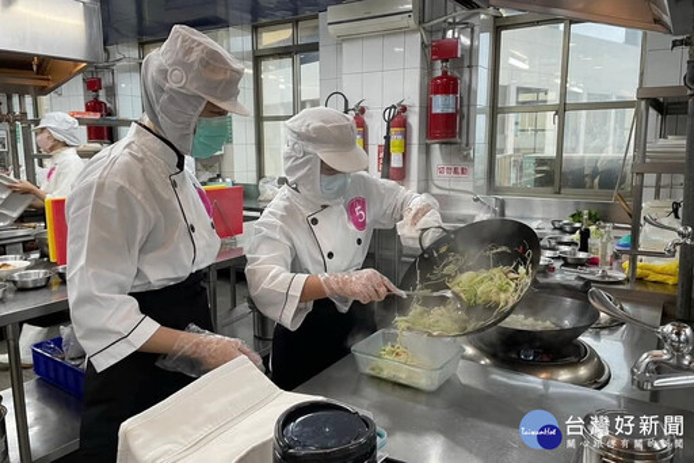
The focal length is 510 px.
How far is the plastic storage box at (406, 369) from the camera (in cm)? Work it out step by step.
Edge pixels: (350, 348), (458, 365)
True span: about 30.1 cm
Apparent span = sqrt((458 - 350)^2 + (365 - 348)^2) = 109 px
Depth = focal length * true span / apparent span = 510 * 30.1 / 109 = 140.8 cm
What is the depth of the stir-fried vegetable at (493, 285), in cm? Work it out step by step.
Edge pixels: (449, 288), (528, 277)
True span: about 25.6 cm
Apparent span = sqrt((528 - 449)^2 + (288 - 277)^2) = 80 px
Depth = focal length * true span / apparent span = 510 * 25.6 / 80 = 163.2 cm
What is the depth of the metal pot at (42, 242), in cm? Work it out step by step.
Edge pixels: (40, 230), (42, 257)
True span: about 17.1 cm
Apparent span = sqrt((42 - 40)^2 + (257 - 230)^2) = 27 px
Depth = focal length * true span / apparent span = 510 * 17.1 / 27 = 323.0 cm
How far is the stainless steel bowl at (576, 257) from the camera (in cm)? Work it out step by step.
Edge pixels: (559, 255), (589, 258)
True span: about 16.6 cm
Apparent span = sqrt((589 - 559)^2 + (258 - 255)^2) = 30 px
Depth = focal length * true span / apparent span = 510 * 16.6 / 30 = 282.2 cm
